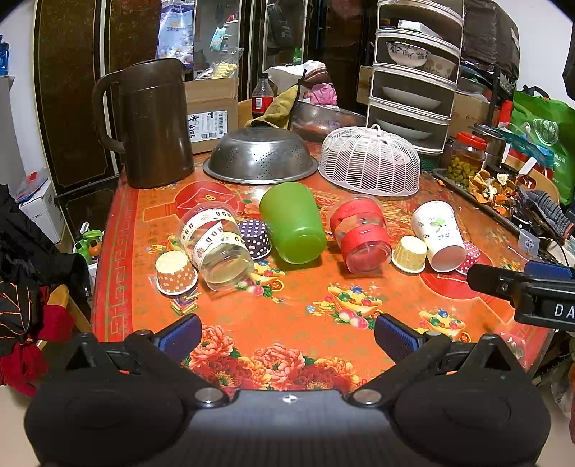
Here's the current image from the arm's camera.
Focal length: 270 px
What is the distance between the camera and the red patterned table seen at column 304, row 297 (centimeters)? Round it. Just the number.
28

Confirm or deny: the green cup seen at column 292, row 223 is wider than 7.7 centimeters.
no

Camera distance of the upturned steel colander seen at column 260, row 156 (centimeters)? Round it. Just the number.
49

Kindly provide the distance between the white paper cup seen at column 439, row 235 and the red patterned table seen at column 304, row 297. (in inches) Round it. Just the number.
7

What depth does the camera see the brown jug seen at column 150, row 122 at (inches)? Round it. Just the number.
16

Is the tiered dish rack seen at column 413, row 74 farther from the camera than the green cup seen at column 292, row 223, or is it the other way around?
tiered dish rack

